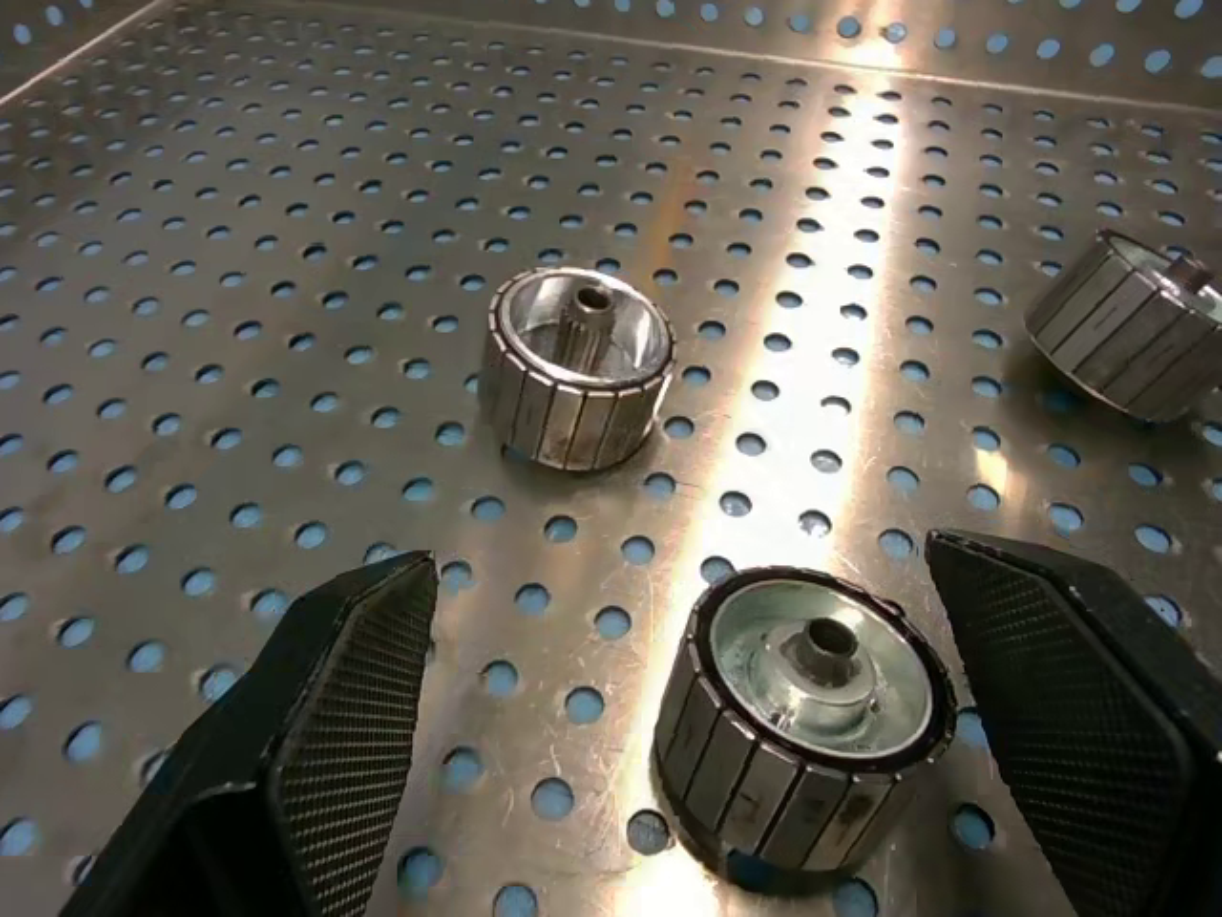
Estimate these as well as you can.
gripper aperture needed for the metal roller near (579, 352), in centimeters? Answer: roughly 3.5 centimeters
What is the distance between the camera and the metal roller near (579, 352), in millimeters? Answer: roughly 145 millimeters
